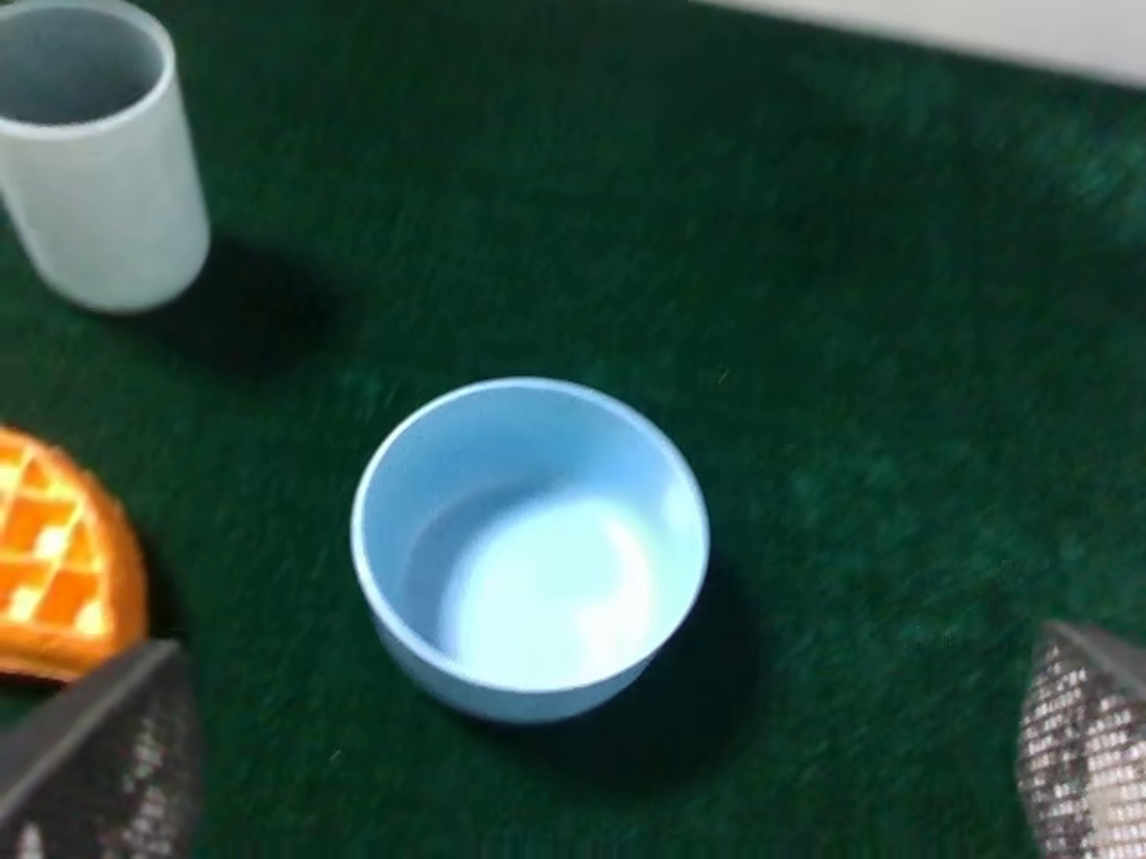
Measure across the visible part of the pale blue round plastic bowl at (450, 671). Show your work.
Physical size ≈ 11.5 cm
Opposite edges: (403, 422), (648, 666)
Size in pixels = √((648 − 403)² + (666 − 422)²) = 346 px
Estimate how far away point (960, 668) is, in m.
0.397
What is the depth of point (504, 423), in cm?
39.2
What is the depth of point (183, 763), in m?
0.126
